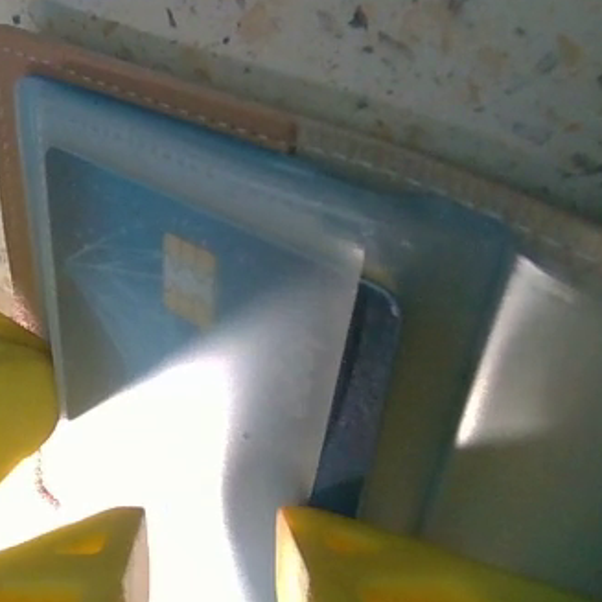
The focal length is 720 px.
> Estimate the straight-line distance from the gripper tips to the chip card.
3.4 centimeters
